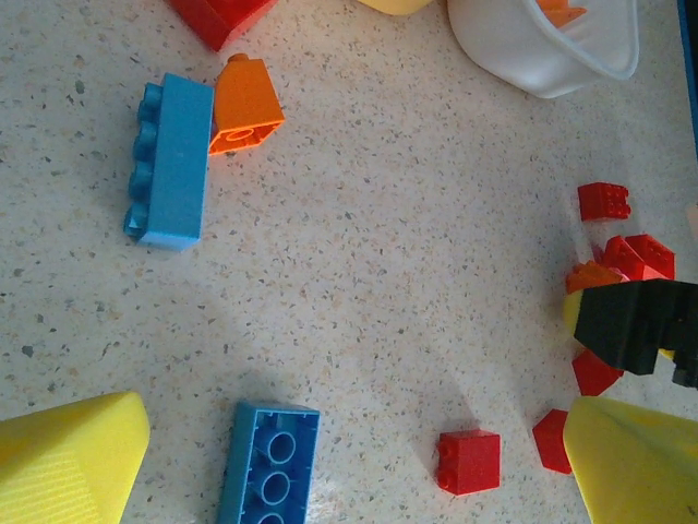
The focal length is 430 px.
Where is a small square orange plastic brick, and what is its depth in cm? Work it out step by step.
Position in the image: (248, 114)
Endpoints: (215, 103), (280, 109)
Size in pixels = sqrt((280 - 215)**2 + (109 - 103)**2) = 65 px
Real size ~ 2.8 cm
Depth = focal length * real size / size in pixels = 430 * 2.8 / 65 = 18.5 cm
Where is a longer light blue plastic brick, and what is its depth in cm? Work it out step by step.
Position in the image: (275, 436)
Endpoints: (228, 460), (310, 472)
Size in pixels = sqrt((310 - 228)**2 + (472 - 460)**2) = 83 px
Real size ~ 3.5 cm
Depth = focal length * real size / size in pixels = 430 * 3.5 / 83 = 18.1 cm
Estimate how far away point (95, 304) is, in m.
0.17
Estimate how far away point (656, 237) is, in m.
0.47
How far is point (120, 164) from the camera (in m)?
0.18
